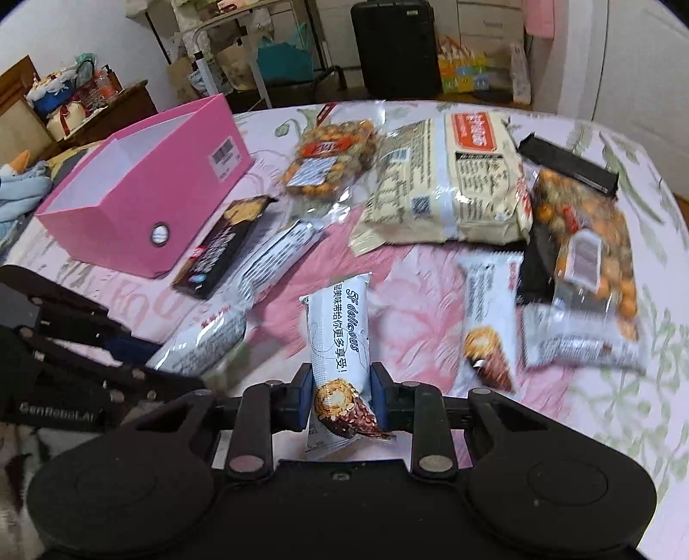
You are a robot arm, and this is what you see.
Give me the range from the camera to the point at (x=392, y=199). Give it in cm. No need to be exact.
The point at (x=392, y=199) sits about 23 cm away.
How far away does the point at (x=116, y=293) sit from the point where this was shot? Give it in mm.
It's 306 mm away.
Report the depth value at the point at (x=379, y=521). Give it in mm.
About 43 mm from the camera.
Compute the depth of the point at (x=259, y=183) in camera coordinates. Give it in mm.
About 355 mm from the camera.
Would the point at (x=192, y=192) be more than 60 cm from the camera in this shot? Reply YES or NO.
NO.
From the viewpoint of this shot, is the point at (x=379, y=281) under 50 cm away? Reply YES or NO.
YES.
